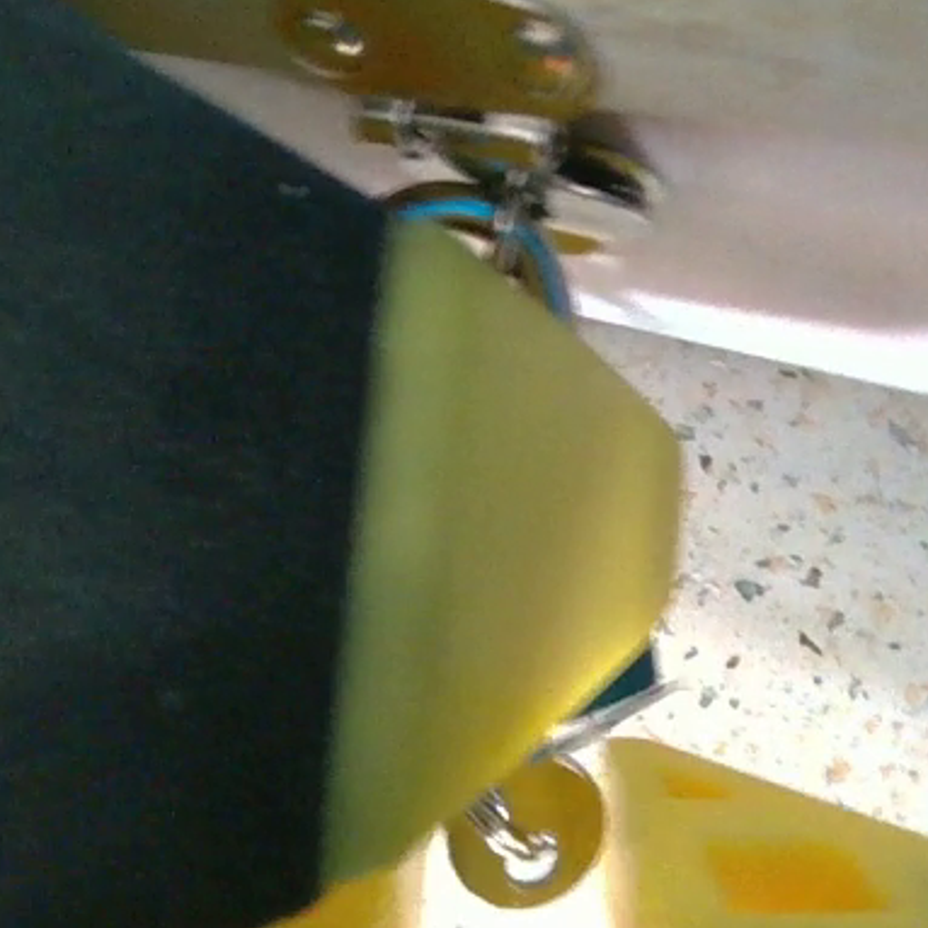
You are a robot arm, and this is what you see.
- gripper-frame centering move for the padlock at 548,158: right 0.1 inches, then up 2.3 inches
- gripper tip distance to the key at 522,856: 0.4 inches
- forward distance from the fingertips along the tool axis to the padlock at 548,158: 0.4 inches
